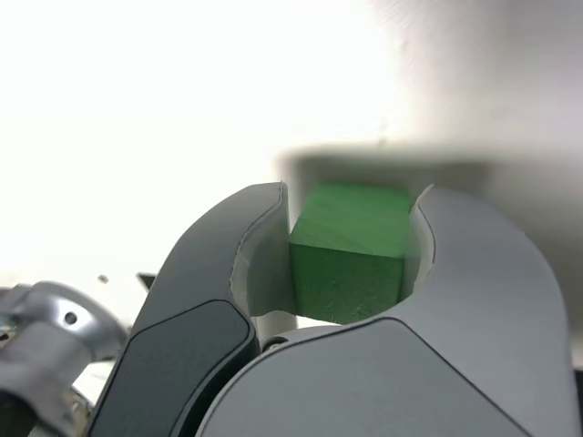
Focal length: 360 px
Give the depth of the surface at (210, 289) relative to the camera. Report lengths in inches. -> 3.1 inches
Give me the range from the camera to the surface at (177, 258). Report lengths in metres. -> 0.089 metres
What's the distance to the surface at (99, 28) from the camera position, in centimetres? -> 14.6 centimetres
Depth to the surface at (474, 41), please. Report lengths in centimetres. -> 10.8 centimetres
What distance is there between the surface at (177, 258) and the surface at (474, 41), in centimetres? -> 10.8 centimetres
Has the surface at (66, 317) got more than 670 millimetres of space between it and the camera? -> Nope
